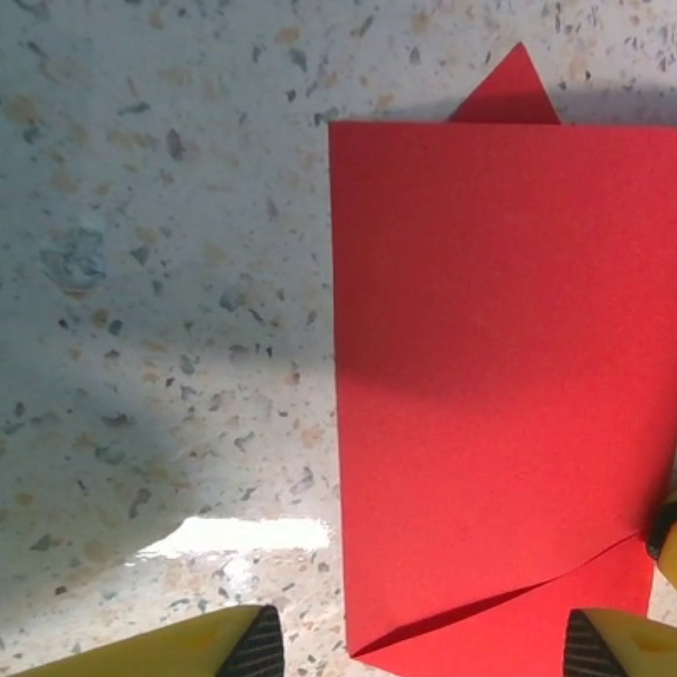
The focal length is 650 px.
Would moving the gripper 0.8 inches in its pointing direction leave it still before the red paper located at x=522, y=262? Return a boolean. true
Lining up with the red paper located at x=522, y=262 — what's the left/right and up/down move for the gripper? 0.7 inches right; 1.6 inches up
